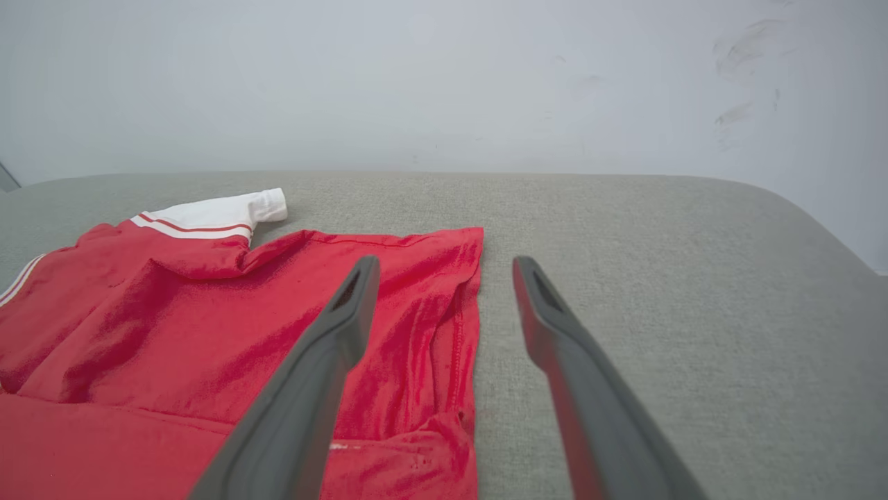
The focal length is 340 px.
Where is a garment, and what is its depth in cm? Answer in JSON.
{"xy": [155, 317], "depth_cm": 23.3}
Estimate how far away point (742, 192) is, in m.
0.364
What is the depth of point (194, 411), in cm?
18.7
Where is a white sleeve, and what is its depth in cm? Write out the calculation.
Pixel: (220, 217)
Edges: (158, 231), (286, 209)
Size in the image = sqrt((286 - 158)**2 + (231 - 209)**2) = 130 px
True size ~ 11.6 cm
Distance from the camera = focal length * true size / size in the image = 340 * 11.6 / 130 = 30.3 cm
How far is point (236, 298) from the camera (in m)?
0.250
